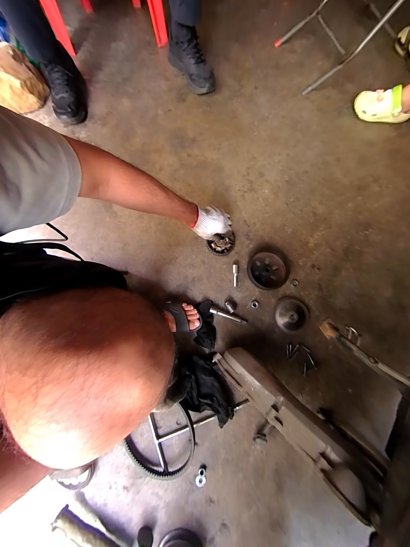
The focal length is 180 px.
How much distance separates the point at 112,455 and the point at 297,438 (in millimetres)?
547

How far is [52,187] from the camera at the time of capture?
0.21m

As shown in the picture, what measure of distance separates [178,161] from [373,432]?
1.16 m

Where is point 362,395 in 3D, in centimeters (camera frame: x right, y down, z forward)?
(50.4, 38.8, 55.9)

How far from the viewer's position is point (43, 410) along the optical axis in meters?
0.11

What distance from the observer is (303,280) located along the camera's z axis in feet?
2.04

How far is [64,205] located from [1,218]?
0.249 ft

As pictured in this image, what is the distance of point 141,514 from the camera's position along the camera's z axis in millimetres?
509

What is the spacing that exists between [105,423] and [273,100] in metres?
1.17

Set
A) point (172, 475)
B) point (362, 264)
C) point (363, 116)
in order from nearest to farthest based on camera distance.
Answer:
point (172, 475) → point (362, 264) → point (363, 116)

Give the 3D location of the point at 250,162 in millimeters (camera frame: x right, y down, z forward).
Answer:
(184, -449, 711)

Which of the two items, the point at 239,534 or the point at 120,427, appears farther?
the point at 239,534

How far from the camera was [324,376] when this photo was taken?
57.2 centimetres

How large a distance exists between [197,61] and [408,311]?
1257mm

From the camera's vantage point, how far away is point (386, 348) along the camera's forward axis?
1.937 feet

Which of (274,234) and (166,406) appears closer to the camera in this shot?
(166,406)

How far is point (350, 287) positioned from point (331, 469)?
0.53 m

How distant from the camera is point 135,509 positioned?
0.51 metres

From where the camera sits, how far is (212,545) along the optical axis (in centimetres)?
49.5

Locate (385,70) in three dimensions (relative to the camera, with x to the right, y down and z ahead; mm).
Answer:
(849, -953, 820)

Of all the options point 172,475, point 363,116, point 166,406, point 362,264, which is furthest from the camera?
point 363,116

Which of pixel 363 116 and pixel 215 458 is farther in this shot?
pixel 363 116

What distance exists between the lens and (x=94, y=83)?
0.81 metres
